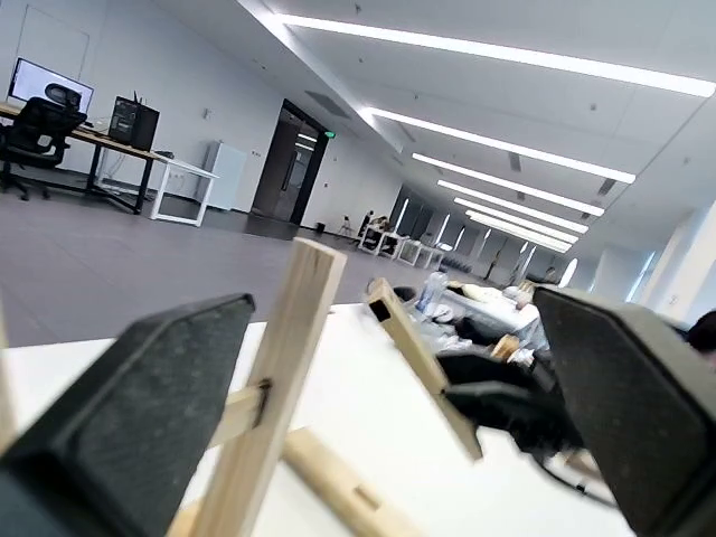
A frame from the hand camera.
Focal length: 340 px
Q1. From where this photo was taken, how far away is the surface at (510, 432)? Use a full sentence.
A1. In this image, the depth of the surface at (510, 432) is roughly 24.8 cm.

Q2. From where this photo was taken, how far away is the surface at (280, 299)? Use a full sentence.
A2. In this image, the depth of the surface at (280, 299) is roughly 19.3 cm.

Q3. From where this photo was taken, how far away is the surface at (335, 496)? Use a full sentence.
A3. In this image, the depth of the surface at (335, 496) is roughly 35.1 cm.

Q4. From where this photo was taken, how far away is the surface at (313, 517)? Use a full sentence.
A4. In this image, the depth of the surface at (313, 517) is roughly 33.6 cm.

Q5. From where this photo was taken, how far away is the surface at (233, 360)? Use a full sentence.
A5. In this image, the depth of the surface at (233, 360) is roughly 8.1 cm.

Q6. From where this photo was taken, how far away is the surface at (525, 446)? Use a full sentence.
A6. In this image, the depth of the surface at (525, 446) is roughly 25.0 cm.

